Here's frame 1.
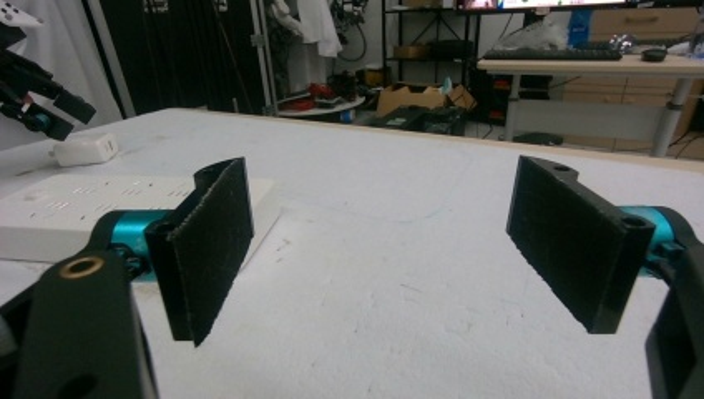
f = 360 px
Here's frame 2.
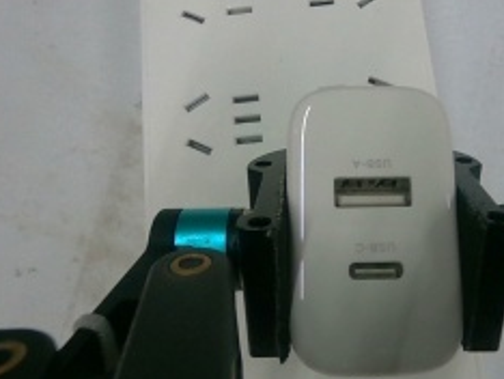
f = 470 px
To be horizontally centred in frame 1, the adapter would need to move right.
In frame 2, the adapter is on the right.
